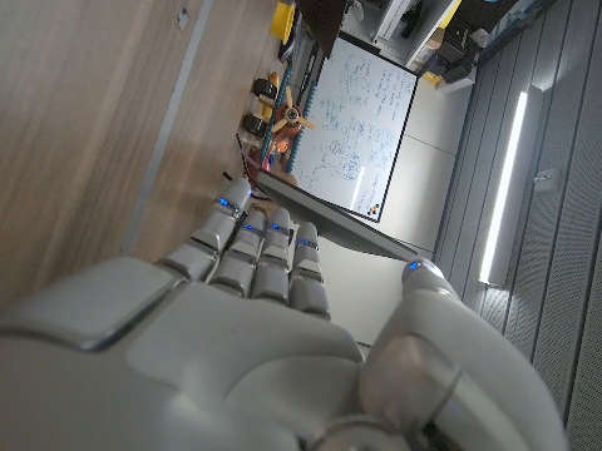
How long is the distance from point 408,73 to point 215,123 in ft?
8.16

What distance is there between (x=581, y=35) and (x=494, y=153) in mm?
787

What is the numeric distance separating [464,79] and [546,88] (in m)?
0.70

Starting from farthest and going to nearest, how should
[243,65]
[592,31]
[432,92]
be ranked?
[432,92] > [592,31] > [243,65]

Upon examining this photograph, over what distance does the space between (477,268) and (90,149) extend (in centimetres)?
221.3

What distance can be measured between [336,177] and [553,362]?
5.447 ft

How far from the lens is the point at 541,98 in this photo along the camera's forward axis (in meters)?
1.80

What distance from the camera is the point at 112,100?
19.1cm

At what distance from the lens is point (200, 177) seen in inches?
15.89

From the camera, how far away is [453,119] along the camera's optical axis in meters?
2.60

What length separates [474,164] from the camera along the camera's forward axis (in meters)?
2.29

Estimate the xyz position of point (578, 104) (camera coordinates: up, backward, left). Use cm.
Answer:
(66.7, -152.6, -165.6)

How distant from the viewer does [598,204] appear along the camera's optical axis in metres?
1.25

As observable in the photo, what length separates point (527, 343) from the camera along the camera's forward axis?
1.37 meters

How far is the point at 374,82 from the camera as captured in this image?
2316 millimetres

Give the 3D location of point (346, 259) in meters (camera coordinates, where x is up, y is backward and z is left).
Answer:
(-0.273, -2.337, -0.398)

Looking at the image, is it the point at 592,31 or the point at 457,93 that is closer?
the point at 592,31

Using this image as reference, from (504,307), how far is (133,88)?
6.533 ft

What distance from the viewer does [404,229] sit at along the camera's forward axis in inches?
95.70

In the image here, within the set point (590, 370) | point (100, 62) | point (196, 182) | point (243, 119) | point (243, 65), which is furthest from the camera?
point (590, 370)

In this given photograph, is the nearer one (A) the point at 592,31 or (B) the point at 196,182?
(B) the point at 196,182

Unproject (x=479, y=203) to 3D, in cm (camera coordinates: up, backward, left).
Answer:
(15.9, -206.7, -140.7)

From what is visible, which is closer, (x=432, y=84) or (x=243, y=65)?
(x=243, y=65)
